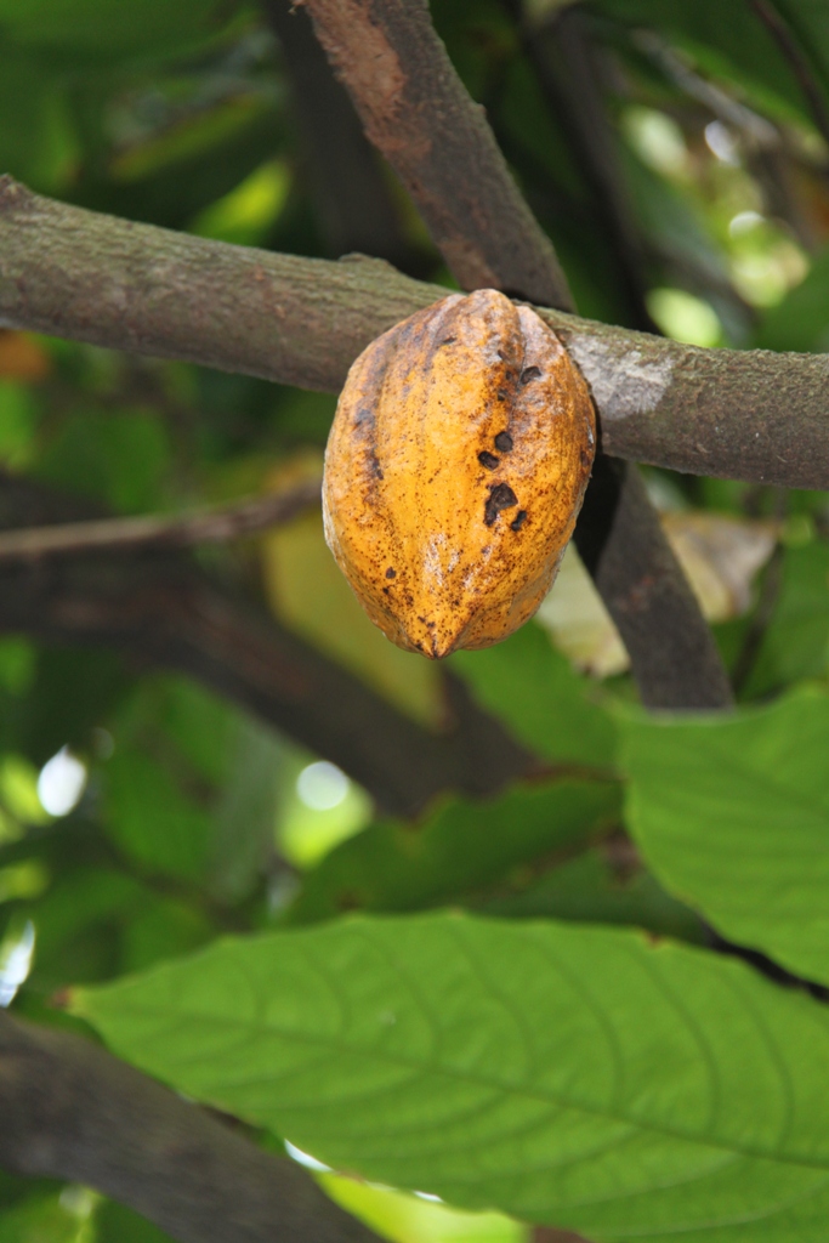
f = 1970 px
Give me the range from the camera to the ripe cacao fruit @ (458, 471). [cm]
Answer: Approx. 74.1 cm.
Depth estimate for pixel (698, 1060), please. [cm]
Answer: Approx. 100.6 cm.
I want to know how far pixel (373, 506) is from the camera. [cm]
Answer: Approx. 75.3 cm.
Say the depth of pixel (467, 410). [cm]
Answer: Approx. 74.4 cm.
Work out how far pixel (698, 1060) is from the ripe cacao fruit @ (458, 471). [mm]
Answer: Approx. 406 mm.
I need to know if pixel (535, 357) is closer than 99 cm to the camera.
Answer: Yes.
